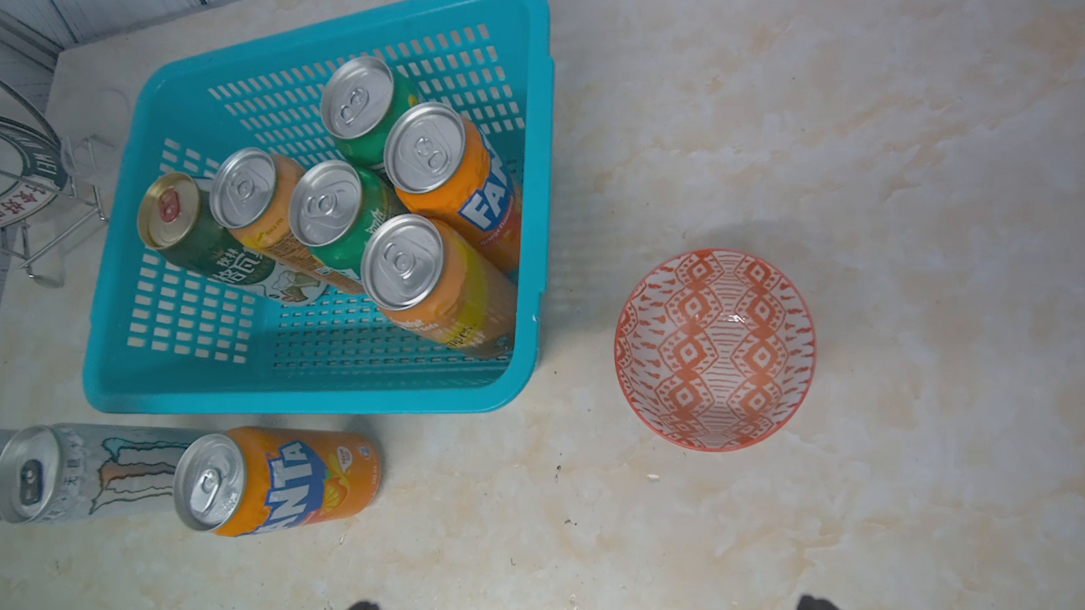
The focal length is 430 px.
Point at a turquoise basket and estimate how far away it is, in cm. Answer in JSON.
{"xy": [194, 348], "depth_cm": 35.3}
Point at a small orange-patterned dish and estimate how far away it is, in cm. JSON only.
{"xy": [713, 343], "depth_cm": 29.7}
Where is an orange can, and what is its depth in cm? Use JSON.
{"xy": [258, 479], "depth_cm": 25.6}
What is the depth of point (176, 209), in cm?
29.3
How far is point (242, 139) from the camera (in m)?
0.384
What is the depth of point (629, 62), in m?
0.359
